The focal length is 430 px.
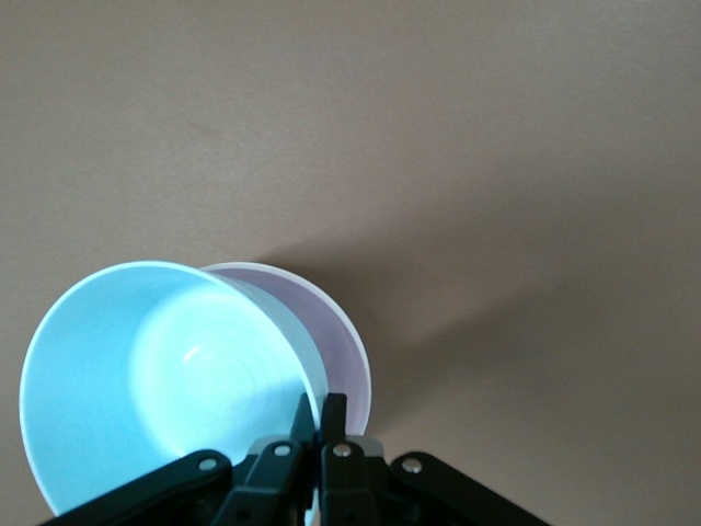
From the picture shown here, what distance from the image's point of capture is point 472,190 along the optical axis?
0.231m

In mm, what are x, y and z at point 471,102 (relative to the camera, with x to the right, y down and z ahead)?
(63, -87, 225)

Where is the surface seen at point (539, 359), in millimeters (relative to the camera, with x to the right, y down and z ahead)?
(107, 55, 243)

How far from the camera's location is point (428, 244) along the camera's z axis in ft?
0.769

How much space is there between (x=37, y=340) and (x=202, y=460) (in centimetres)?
10.0

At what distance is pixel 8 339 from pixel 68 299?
120 mm

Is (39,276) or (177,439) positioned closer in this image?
(177,439)

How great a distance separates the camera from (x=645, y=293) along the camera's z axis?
0.238 meters

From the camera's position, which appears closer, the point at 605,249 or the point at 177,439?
the point at 177,439

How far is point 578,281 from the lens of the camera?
237 millimetres

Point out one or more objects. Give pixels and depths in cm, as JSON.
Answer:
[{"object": "pink bowl", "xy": [328, 328], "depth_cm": 23.6}]

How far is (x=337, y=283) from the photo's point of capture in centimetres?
23.6

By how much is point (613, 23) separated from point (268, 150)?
0.194m

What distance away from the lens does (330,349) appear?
23.7cm

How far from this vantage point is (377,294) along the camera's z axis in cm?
23.7

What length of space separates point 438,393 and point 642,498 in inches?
5.57

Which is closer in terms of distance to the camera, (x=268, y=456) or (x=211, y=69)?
(x=268, y=456)

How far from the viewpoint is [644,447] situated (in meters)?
0.249
